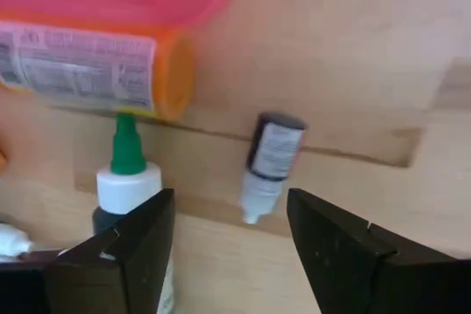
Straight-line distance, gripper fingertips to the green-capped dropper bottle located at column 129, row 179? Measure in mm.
~46 mm.
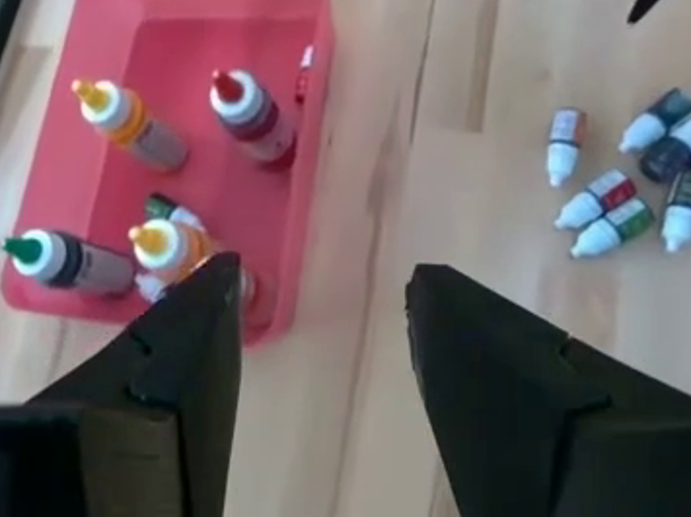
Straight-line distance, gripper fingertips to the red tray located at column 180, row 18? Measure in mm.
~430 mm.
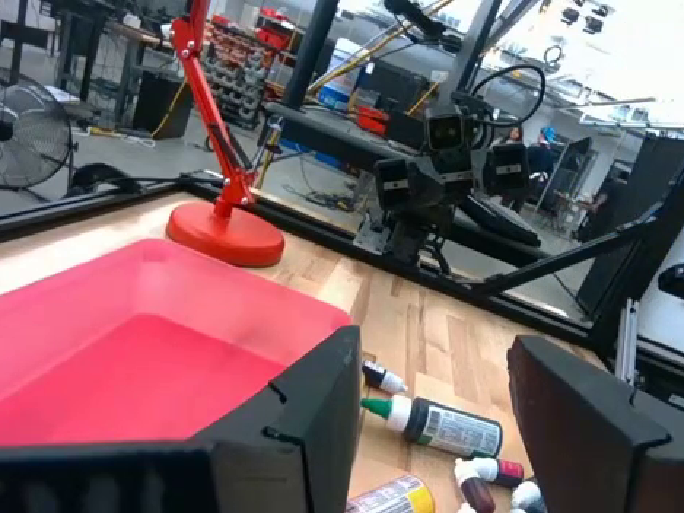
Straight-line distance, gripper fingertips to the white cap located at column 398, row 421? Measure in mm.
~222 mm.
